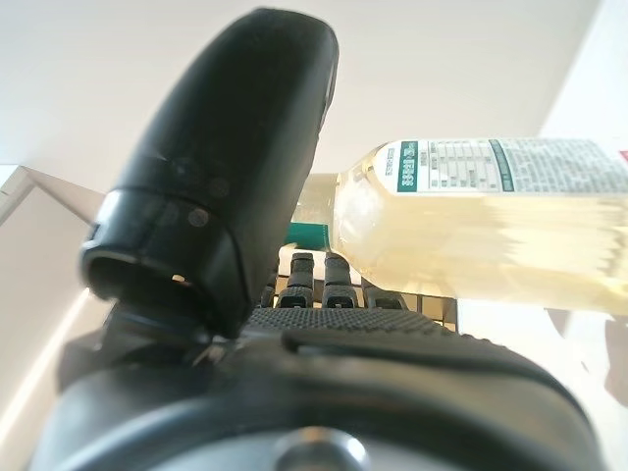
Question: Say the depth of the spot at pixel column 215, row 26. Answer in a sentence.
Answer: From where the picture was taken, the spot at pixel column 215, row 26 is about 24.7 cm away.

